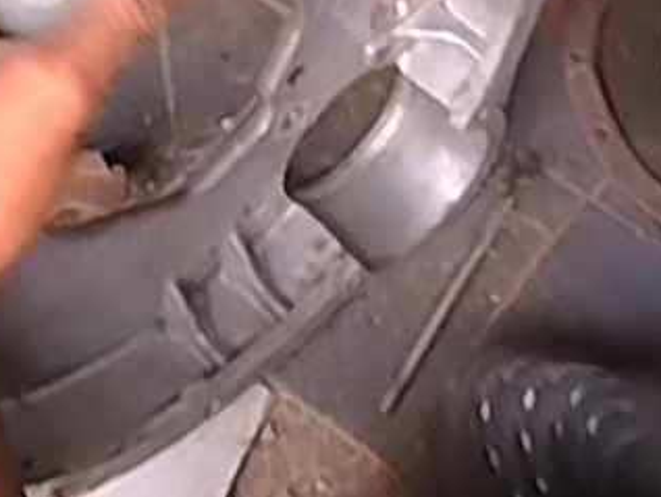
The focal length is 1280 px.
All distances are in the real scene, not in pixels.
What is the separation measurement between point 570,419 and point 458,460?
0.064 meters

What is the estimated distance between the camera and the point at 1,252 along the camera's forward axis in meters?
0.334

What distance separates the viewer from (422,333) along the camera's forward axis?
71.1 cm

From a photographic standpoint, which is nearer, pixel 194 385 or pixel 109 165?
pixel 194 385

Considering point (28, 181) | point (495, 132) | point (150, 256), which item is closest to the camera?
point (28, 181)

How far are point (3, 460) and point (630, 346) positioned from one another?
0.456m

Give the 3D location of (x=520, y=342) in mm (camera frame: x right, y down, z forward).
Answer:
(105, 51, 706)

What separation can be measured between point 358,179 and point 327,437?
145mm

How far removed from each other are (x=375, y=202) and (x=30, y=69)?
0.413 metres

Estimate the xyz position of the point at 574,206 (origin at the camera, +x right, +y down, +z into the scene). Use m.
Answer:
(0.145, -0.024, 0.751)

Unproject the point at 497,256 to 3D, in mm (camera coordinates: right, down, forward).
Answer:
(96, 5, 736)

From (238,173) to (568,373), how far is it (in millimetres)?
190

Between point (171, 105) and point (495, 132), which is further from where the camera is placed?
point (171, 105)

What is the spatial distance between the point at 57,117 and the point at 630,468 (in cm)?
34.5

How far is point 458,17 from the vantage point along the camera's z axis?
2.111 ft

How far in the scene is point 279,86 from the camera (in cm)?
61.0

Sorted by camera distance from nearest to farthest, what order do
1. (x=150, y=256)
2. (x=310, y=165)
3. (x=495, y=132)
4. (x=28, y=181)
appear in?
(x=28, y=181) < (x=150, y=256) < (x=495, y=132) < (x=310, y=165)

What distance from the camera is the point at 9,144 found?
33.0 centimetres

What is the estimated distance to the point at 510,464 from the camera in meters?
0.630

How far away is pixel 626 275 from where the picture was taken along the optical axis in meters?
0.728

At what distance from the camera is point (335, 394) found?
70.4cm

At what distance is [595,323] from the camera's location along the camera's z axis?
2.336 feet

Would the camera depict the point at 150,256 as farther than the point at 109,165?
No
